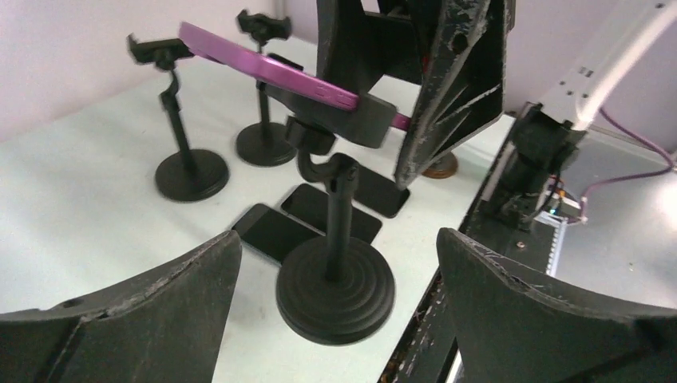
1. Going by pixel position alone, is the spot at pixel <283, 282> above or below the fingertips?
In the photo, the spot at pixel <283, 282> is below the fingertips.
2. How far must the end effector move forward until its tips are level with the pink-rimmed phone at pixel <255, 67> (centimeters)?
The pink-rimmed phone at pixel <255, 67>: 2.8 centimeters.
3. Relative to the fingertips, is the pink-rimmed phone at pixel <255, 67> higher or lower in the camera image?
In the camera image, the pink-rimmed phone at pixel <255, 67> appears higher than the fingertips.
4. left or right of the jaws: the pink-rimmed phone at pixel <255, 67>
Confirmed: left.
